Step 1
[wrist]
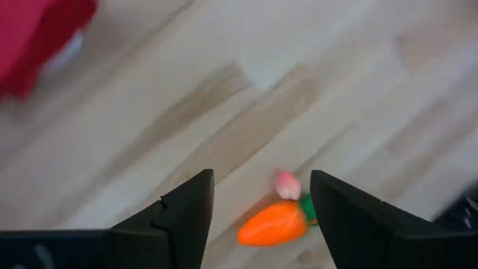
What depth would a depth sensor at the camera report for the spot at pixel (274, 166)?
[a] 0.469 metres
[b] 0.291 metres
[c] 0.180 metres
b
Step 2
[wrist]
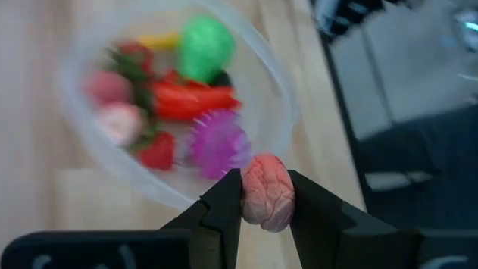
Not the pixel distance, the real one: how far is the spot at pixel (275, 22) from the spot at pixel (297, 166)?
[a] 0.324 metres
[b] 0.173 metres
b
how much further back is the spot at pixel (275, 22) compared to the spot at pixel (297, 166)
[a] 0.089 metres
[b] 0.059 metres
b
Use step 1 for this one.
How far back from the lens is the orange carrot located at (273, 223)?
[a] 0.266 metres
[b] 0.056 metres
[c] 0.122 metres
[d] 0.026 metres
a
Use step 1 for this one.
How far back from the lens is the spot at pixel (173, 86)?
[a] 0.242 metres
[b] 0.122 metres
a
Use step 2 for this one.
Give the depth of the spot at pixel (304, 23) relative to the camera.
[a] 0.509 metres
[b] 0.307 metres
b
